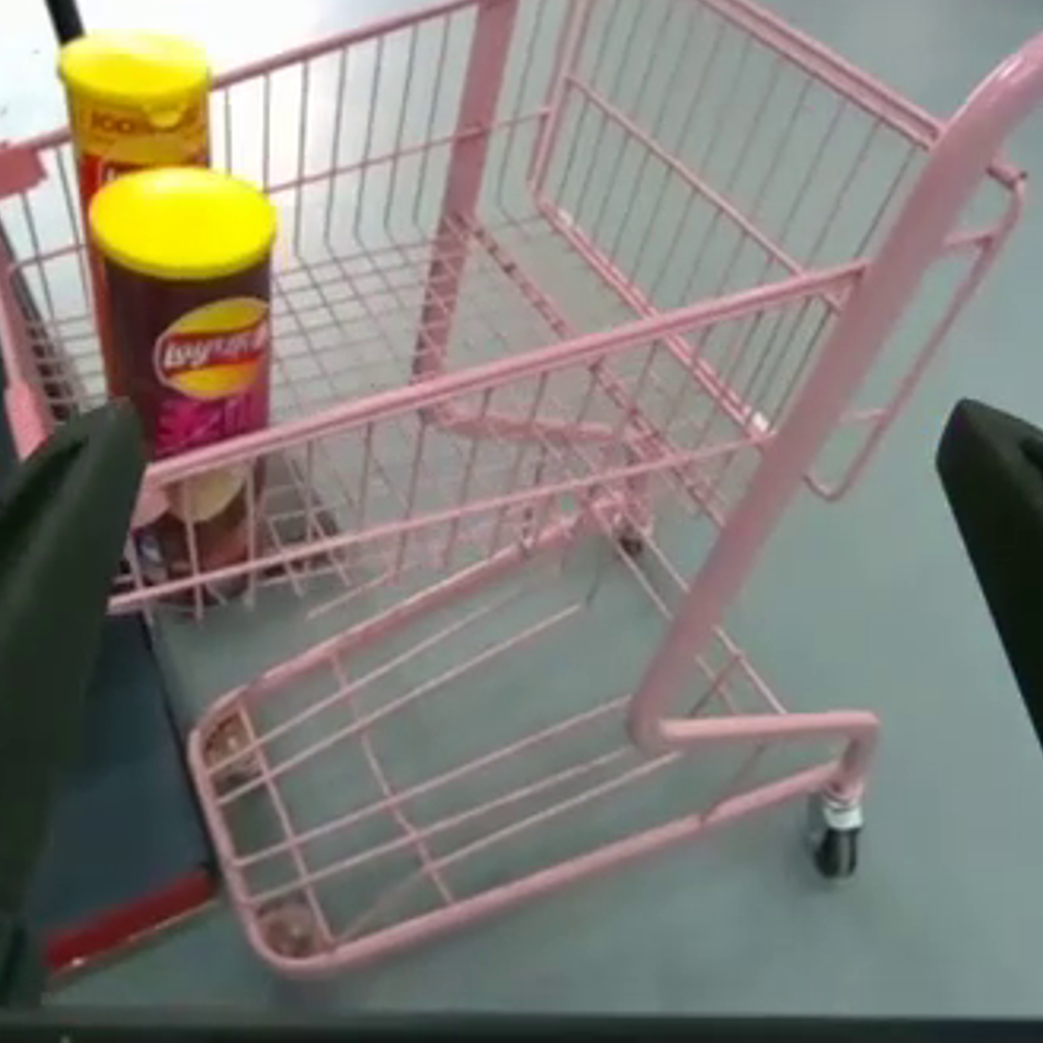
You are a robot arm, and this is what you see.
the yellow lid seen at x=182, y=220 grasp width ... 0.066 meters
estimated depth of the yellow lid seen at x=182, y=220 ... 0.386 meters
